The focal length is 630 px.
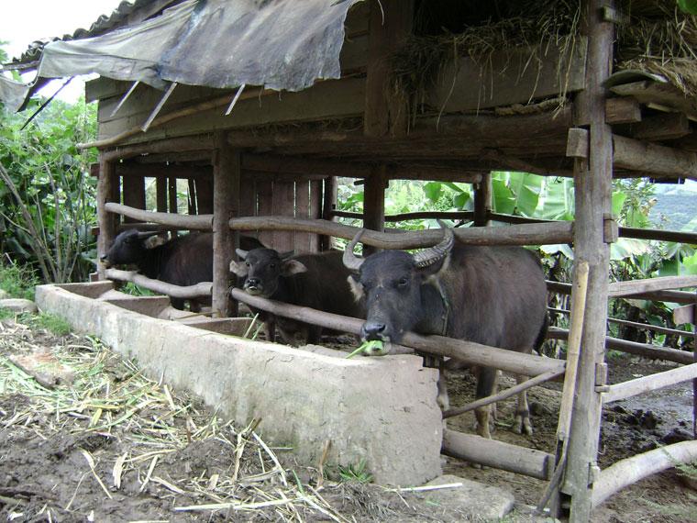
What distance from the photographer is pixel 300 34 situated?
4.25m

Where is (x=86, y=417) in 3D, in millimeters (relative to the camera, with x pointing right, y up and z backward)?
(-1831, -1093, -4371)

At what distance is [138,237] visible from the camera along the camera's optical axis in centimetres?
917

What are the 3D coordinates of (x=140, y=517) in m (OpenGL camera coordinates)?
(-1.04, -1.27, -3.12)

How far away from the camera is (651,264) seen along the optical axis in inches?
452

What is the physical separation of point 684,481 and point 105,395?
474cm

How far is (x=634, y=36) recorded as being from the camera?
3791 mm

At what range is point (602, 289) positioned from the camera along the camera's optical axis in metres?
3.89

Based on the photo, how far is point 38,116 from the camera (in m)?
12.2

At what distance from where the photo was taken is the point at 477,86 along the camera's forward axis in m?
4.35

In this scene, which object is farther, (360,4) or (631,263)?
(631,263)

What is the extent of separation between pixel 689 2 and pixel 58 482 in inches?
156

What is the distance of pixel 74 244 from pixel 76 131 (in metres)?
2.29

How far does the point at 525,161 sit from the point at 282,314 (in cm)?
299

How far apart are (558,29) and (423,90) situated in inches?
43.4

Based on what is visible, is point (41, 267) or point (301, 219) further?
point (41, 267)

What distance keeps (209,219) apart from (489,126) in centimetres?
383

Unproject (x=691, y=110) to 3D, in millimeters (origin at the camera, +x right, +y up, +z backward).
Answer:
(2179, 960, -3977)

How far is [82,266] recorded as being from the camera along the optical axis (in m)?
12.0

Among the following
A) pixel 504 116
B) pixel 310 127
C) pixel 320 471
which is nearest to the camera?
pixel 320 471

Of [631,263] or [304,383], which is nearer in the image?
[304,383]

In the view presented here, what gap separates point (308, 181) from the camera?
10.4 m

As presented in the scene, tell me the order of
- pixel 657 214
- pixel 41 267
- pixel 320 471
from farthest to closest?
pixel 657 214 > pixel 41 267 > pixel 320 471
